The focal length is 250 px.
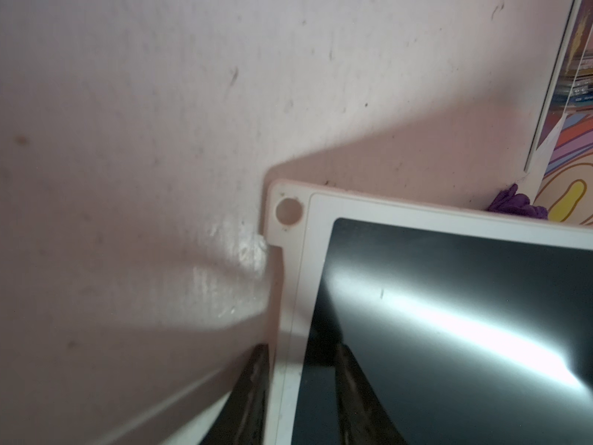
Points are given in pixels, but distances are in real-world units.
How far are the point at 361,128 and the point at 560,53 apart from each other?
0.345 metres

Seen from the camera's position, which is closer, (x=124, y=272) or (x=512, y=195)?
(x=124, y=272)

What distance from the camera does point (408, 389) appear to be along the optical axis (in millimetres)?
103

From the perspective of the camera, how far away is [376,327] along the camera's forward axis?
92 mm

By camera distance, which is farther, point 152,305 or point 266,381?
point 266,381

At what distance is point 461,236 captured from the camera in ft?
0.280

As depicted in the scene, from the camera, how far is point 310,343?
0.089 metres

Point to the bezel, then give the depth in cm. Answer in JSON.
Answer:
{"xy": [288, 308], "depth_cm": 8.3}

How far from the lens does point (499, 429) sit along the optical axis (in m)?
0.119

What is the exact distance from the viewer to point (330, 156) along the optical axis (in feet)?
0.284

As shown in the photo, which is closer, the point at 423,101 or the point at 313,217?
the point at 313,217

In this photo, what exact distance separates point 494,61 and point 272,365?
0.684 feet

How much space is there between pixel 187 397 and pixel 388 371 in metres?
0.073

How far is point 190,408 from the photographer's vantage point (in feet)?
0.266

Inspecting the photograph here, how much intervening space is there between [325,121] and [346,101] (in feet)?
0.036

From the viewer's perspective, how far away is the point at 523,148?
292mm

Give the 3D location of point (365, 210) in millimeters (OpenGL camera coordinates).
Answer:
(21, 4, -76)

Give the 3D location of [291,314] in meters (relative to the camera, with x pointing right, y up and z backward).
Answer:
(-0.002, -0.029, -0.084)
